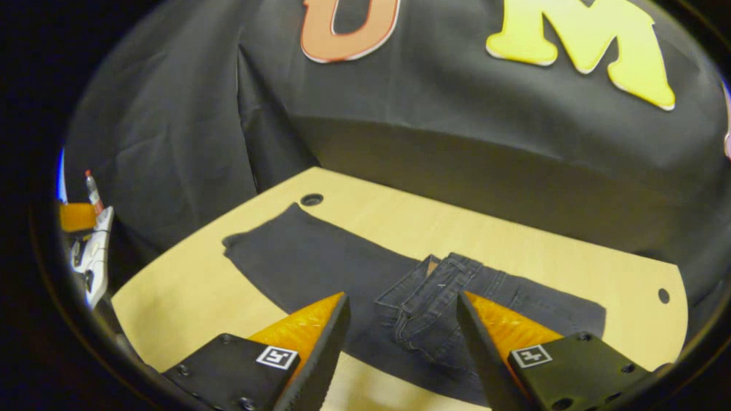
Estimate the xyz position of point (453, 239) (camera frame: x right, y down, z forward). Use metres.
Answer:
(0.159, 0.071, 0.403)

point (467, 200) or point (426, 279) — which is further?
point (467, 200)

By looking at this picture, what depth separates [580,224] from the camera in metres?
0.316

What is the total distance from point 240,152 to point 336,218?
48.9cm

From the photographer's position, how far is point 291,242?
16.04 inches

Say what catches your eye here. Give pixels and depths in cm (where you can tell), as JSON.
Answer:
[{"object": "pale wooden desk", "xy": [184, 298]}, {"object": "dark grey denim jeans", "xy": [314, 262], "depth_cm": 35.4}, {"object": "waist", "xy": [431, 298], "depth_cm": 25.2}]

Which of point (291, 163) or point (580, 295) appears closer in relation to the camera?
point (580, 295)

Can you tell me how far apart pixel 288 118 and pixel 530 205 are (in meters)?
0.618

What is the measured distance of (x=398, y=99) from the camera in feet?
1.320

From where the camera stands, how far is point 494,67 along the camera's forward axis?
28.1 cm

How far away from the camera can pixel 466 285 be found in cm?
25.7

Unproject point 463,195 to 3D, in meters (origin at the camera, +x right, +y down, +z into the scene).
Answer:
(0.203, -0.023, 0.458)

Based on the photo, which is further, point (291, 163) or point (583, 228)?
point (291, 163)

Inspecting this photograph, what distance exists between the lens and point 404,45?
33.9 centimetres

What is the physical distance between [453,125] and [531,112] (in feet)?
0.476

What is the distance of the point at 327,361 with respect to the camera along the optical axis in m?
0.085

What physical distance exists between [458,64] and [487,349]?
17.29 inches

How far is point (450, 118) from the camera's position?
375 millimetres
